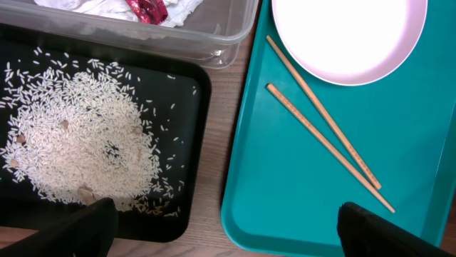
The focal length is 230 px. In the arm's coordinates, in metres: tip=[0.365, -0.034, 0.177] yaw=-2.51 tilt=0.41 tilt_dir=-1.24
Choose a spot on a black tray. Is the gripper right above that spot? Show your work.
Black tray: pixel (27, 213)
Going straight down, the gripper lands at: (207, 146)
Gap right in the image ≈ -0.196 m
Gap up in the image ≈ -0.070 m
Image right, in the arm's axes = (cos(yaw), sin(yaw)) = (cos(-2.51), sin(-2.51)) = (-0.807, -0.590)
Image up, in the arm's axes = (-sin(yaw), cos(yaw)) = (0.590, -0.807)
Move = gap right · image right + gap up · image up = -0.196 · (-0.807, -0.590) + (-0.070) · (0.590, -0.807) = (0.117, 0.172) m
New position = tip + move = (0.365, -0.034) + (0.117, 0.172) = (0.482, 0.138) m
Length of the move = √(0.117² + 0.172²) = 0.208 m
Lined up (within 0.02 m)? 0.208 ≥ 0.02, so no
